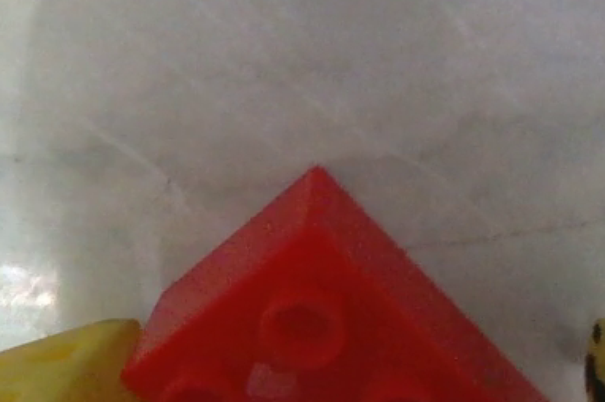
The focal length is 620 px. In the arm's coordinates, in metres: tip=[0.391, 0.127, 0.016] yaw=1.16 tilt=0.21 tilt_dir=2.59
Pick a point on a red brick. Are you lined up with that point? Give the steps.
Red brick: pixel (334, 344)
Going straight down, the gripper lands at: (366, 352)
Offset right in the picture ≈ -0.004 m
Offset up in the picture ≈ 0.017 m
Picture right, in the arm's axes = (cos(yaw), sin(yaw)) = (cos(1.16), sin(1.16)) = (0.399, 0.917)
Picture up, in the arm's axes = (-sin(yaw), cos(yaw)) = (-0.917, 0.399)
Move = offset right * picture right + offset up * picture up = -0.004 * (0.399, 0.917) + 0.017 * (-0.917, 0.399) = (-0.017, 0.003) m
Goal = tip + move = (0.391, 0.127) + (-0.017, 0.003) = (0.374, 0.130) m
Length of the move = sqrt((-0.017)^2 + 0.003^2) = 0.017 m
Lined up (within 0.02 m)? 0.017 < 0.02, so yes
